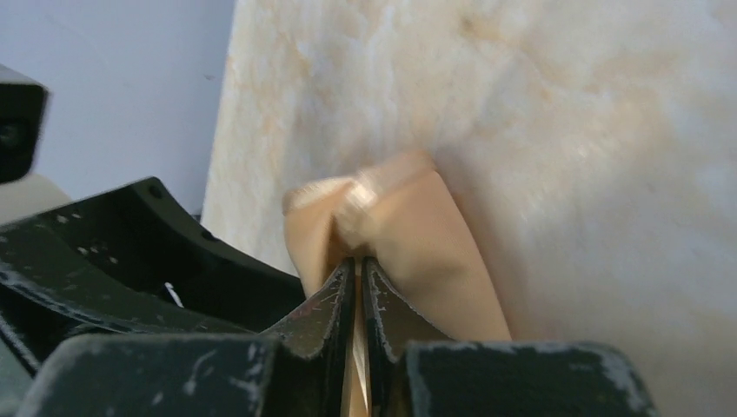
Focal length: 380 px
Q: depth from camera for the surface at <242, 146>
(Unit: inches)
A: It's about 12.0 inches away.
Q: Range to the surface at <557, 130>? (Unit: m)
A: Around 0.094 metres.
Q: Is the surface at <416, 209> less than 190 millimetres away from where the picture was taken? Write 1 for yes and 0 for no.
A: 1
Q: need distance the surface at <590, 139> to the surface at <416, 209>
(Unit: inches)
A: About 2.0 inches, straight-line.
